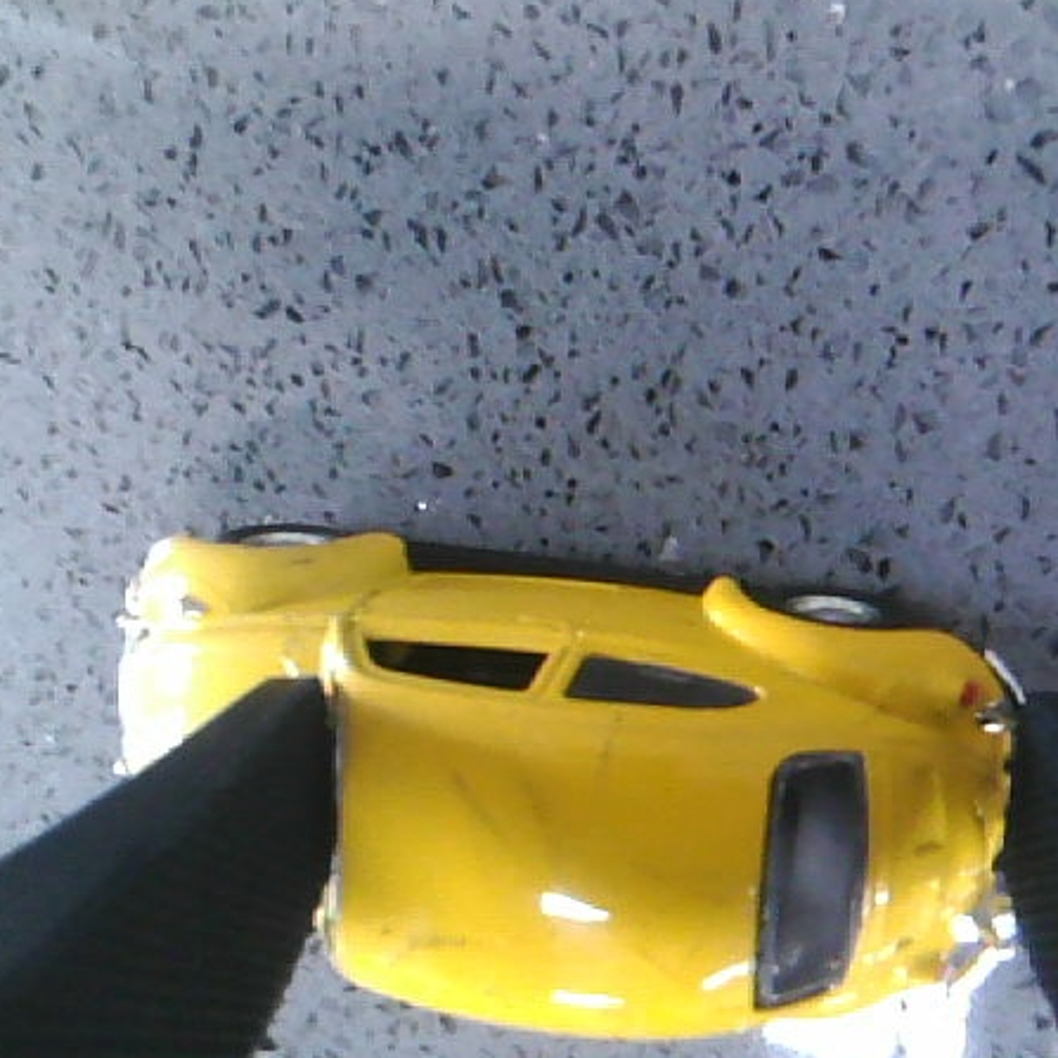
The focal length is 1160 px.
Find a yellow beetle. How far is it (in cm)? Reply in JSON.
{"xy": [666, 805], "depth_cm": 10.6}
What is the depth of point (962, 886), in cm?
11.4
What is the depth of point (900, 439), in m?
0.139
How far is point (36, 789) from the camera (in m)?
0.174
